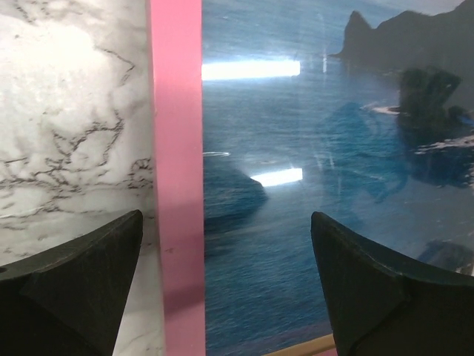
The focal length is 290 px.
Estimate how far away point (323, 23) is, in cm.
16.2
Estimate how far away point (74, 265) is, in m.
0.087
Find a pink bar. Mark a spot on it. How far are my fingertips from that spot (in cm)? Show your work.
Where the fingertips would meet: at (226, 218), depth: about 14.9 cm
Pink bar: at (175, 20), depth: about 12.9 cm
Forward = object depth - fingertip depth = 12.9 - 14.9 = -2.0 cm
Right of the fingertips: about -2.2 cm
Down from the fingertips: about -9.1 cm
Total distance = sqrt(forward^2 + right^2 + down^2) = sqrt((-2.0)^2 + (-2.2)^2 + (-9.1)^2) = 9.6 cm
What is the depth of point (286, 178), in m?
0.178
